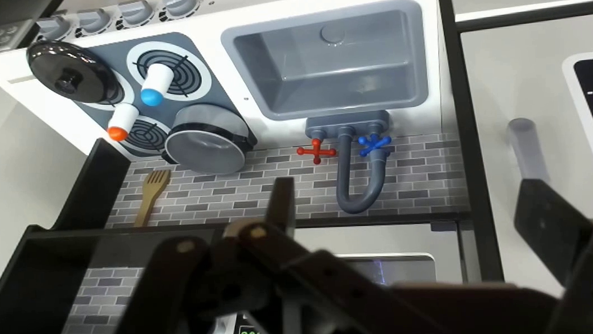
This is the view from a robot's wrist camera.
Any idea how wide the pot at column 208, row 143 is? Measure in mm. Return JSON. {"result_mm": 115}
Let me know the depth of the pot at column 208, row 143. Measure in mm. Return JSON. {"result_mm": 650}
